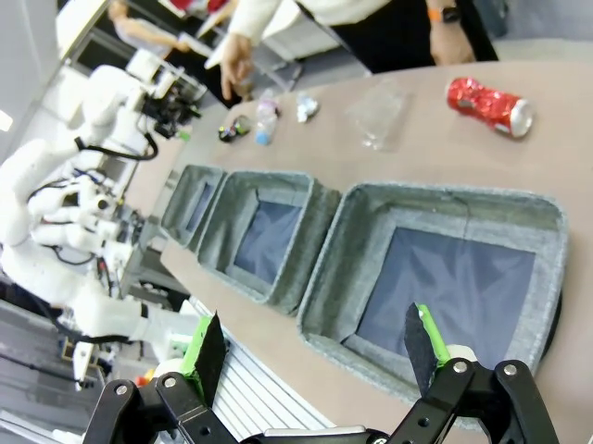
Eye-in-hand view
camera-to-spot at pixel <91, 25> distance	165.5 inches
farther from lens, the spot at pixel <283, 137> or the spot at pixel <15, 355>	the spot at pixel <15, 355>
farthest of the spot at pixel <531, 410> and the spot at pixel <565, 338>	the spot at pixel <565, 338>
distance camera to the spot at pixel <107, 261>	73.7 inches
